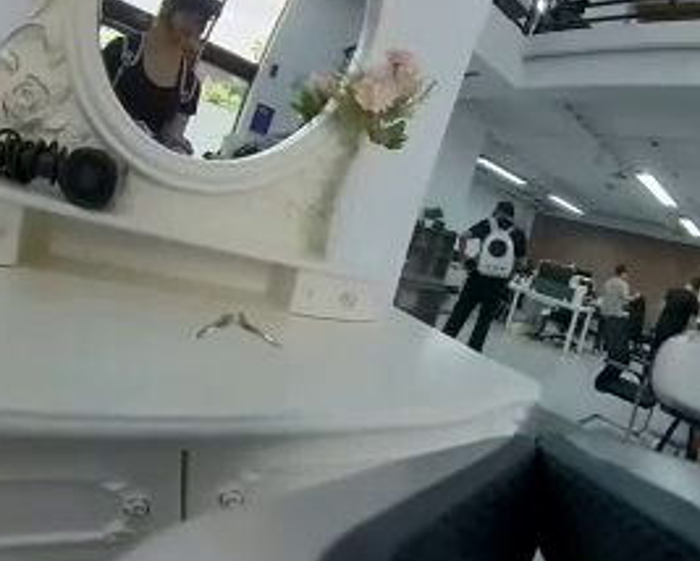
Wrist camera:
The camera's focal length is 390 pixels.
Operator: I'm trying to figure out if the spot at pixel [292, 218] or the spot at pixel [179, 155] is closer to the camera. Which?
Robot: The spot at pixel [179, 155].
Operator: Tell me the distance from the viewpoint to the spot at pixel [297, 247].
Robot: I'd estimate 0.748 m.
Operator: Seen from the camera, which is farther off, the spot at pixel [651, 61] or the spot at pixel [494, 195]?
Robot: The spot at pixel [494, 195], it's more distant.
Operator: What distance is the spot at pixel [174, 271] from the camera at?
Robot: Maybe 0.638 m.
Operator: Tell me the distance from the viewpoint to the spot at pixel [368, 85].
Robot: About 0.589 m from the camera.
Operator: Please determine how far apart the spot at pixel [651, 61] and the spot at pixel [174, 271] are.
Robot: Straight line: 2.770 m.
